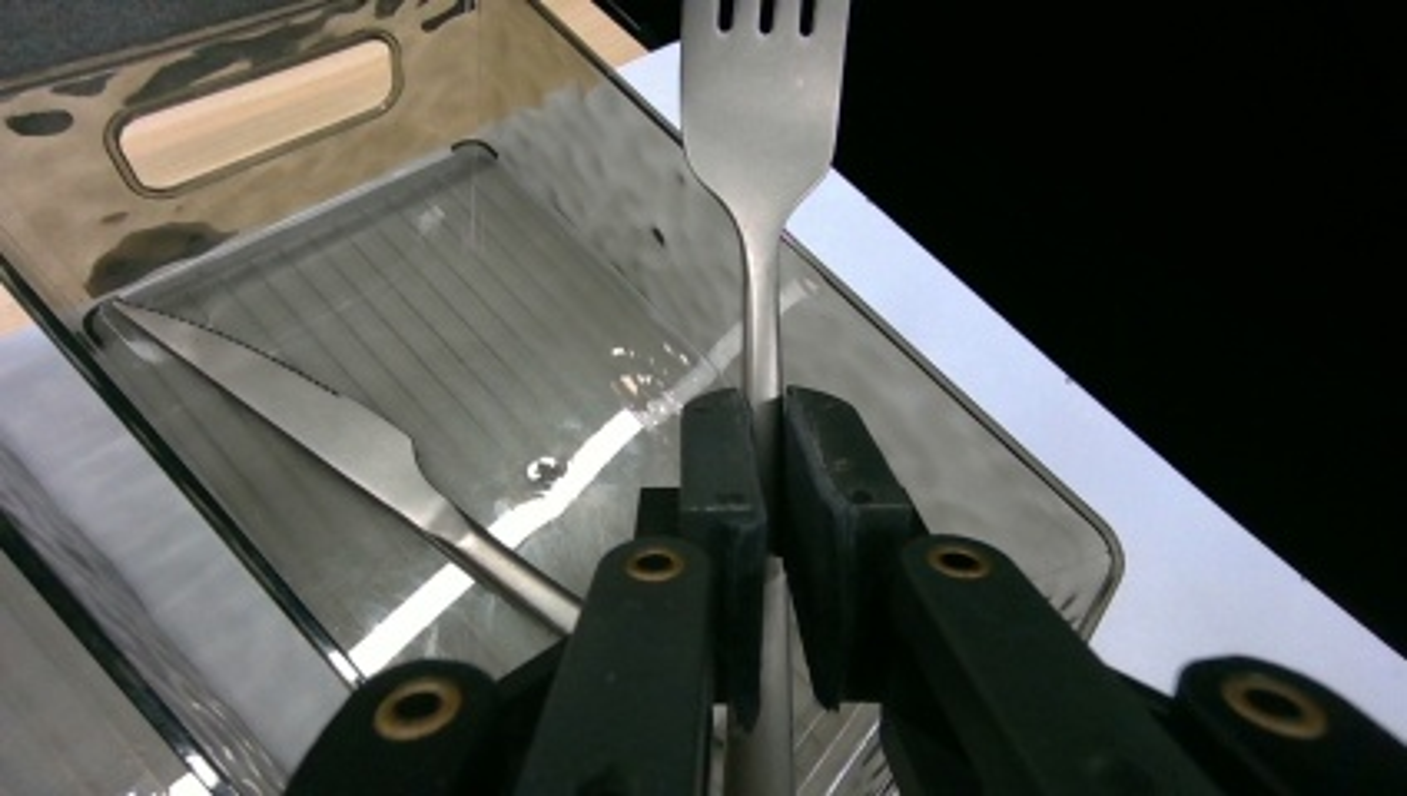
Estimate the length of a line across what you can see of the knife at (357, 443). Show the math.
Actual span: about 2.0 cm
Edge pixels: (339, 469), (378, 415)
Span in pixels = sqrt((378 - 339)^2 + (469 - 415)^2) = 67 px
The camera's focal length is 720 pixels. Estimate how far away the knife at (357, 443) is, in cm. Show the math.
Distance from the camera = focal length * actual span / span in pixels = 720 * 2.0 / 67 = 21.5 cm
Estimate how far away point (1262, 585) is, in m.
0.295
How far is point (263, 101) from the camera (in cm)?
21.1
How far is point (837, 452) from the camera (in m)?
0.083
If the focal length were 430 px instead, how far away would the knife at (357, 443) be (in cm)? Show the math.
Distance from the camera = focal length * actual span / span in pixels = 430 * 2.0 / 67 = 12.8 cm
